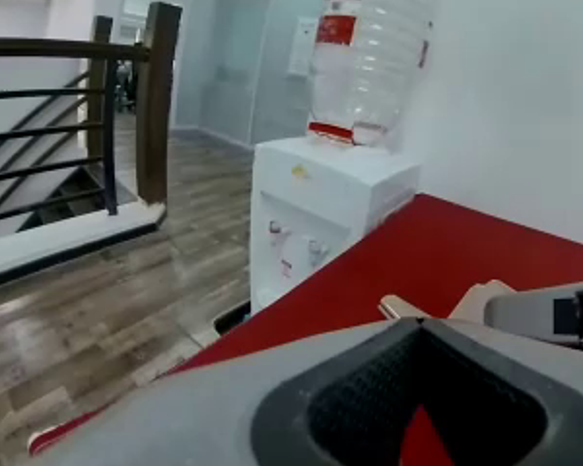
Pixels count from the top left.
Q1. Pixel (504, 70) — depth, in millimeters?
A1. 470

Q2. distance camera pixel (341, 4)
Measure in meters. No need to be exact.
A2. 0.45

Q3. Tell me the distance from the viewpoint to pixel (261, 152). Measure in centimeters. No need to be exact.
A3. 64

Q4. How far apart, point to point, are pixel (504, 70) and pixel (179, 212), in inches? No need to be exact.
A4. 85

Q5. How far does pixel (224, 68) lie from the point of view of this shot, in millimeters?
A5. 3893

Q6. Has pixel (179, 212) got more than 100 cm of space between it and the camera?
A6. yep

